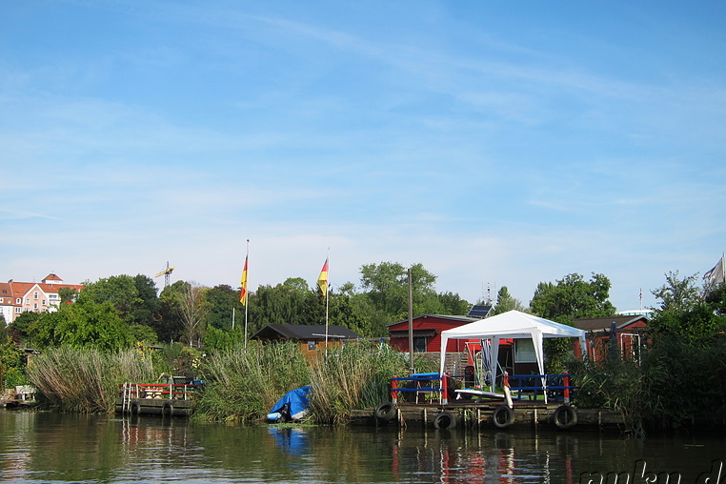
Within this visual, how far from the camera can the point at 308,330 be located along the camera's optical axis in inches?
2391

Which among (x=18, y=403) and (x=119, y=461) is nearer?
(x=119, y=461)

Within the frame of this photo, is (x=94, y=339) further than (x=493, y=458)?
Yes

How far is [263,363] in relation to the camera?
95.9ft

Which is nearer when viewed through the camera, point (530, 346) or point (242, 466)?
point (242, 466)

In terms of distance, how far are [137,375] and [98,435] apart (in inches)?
447

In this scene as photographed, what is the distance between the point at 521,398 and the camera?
26.7 meters

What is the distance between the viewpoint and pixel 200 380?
3193 centimetres

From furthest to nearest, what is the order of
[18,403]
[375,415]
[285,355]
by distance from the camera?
[18,403]
[285,355]
[375,415]

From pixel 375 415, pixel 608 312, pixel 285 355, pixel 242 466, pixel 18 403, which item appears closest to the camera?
pixel 242 466

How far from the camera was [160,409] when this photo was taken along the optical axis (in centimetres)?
3307

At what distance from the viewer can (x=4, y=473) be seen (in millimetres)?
15435

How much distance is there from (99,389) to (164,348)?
13674 millimetres

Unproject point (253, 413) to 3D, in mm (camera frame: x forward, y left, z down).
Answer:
(28816, 4237, 6686)

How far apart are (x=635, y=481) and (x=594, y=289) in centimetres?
5570

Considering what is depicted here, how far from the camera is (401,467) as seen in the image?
1584cm

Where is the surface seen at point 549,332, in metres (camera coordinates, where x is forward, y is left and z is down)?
(24.08, -6.07, 2.93)

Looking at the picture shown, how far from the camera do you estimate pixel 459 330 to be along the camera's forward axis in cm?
2545

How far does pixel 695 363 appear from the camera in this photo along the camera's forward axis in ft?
68.8

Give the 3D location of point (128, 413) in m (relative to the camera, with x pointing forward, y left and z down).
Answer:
(34.52, 10.91, 8.00)

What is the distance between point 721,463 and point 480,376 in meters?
14.1

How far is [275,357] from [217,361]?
98.6 inches

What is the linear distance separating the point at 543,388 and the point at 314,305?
5479cm
